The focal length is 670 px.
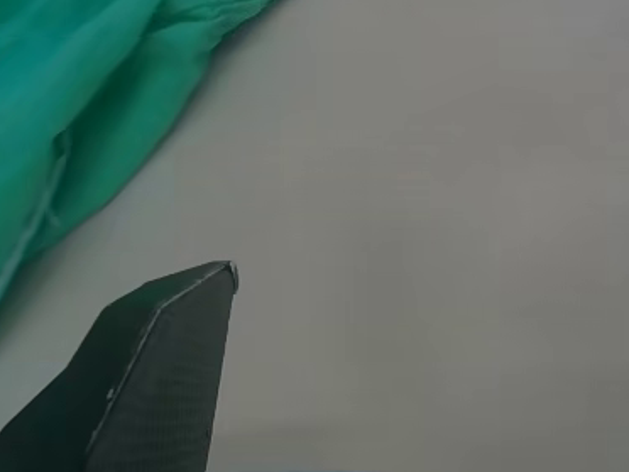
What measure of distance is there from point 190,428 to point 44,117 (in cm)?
11.6

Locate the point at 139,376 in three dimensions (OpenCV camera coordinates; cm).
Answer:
(-1.7, 1.4, 6.8)

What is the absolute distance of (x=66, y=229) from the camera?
18.7 cm

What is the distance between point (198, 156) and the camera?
0.19 meters

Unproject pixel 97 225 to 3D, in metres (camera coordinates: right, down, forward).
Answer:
(-0.058, -0.003, 0.188)

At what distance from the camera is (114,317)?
2.97 inches

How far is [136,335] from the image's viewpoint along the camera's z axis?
71 millimetres

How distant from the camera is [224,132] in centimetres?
19.0

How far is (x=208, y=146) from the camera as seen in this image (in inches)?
7.40

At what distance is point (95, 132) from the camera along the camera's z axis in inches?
7.38

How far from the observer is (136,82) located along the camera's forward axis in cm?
18.8

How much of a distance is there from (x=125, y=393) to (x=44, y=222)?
5.23 inches

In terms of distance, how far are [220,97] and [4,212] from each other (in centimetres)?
6.4

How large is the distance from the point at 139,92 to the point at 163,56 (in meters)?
0.01

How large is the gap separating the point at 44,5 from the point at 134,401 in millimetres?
147

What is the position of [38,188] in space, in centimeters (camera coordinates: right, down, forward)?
(-7.0, -1.2, 17.7)

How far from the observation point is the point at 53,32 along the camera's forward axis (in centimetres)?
17.8
